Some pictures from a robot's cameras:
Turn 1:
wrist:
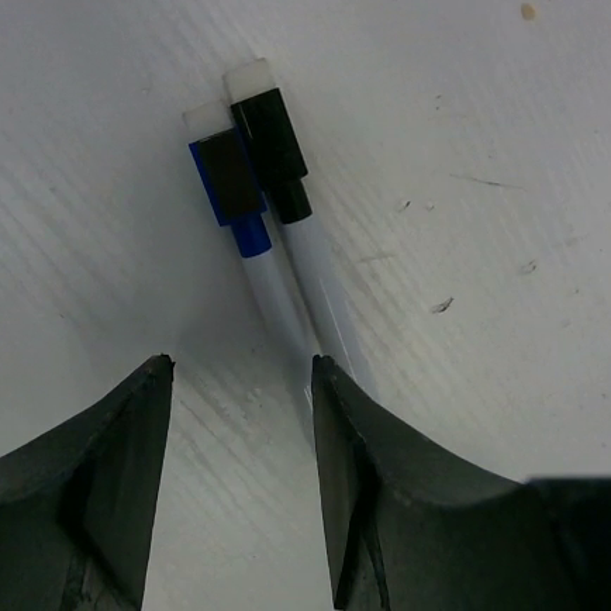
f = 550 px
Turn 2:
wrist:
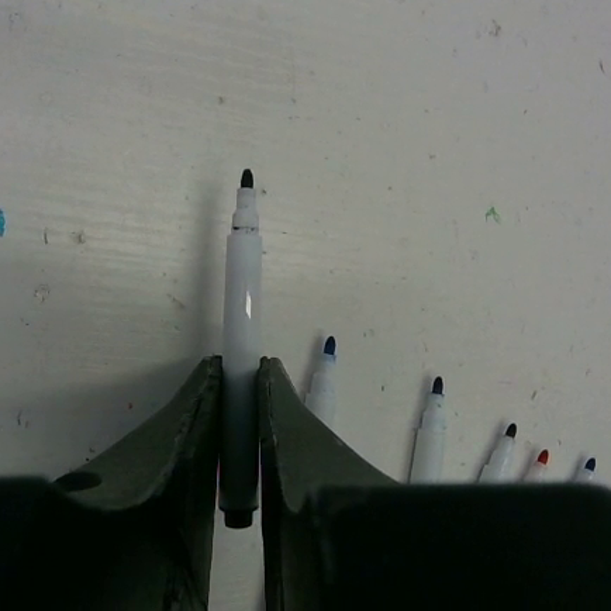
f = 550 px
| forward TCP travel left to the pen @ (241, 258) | 0.6 inches |
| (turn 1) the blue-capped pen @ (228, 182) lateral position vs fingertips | Left 0.2 inches |
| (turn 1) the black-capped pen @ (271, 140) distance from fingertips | 2.4 inches |
